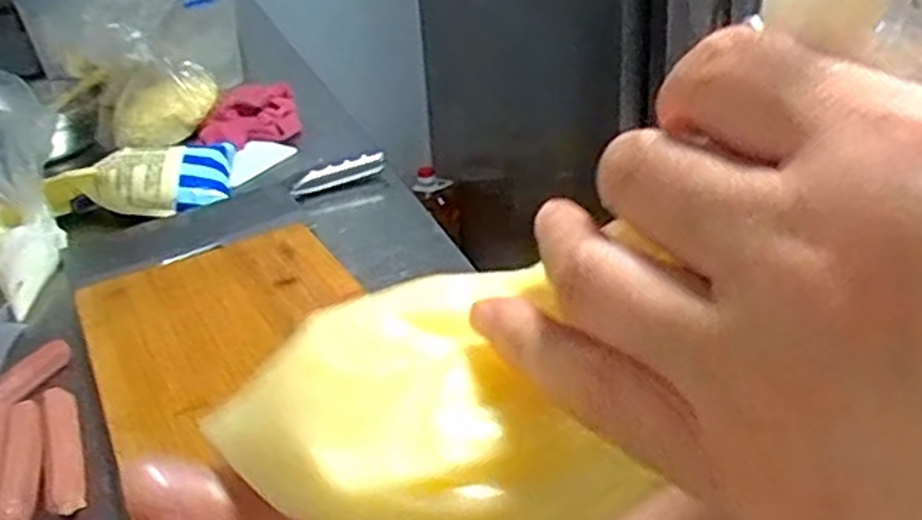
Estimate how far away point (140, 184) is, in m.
0.865
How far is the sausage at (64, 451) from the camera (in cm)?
50.5
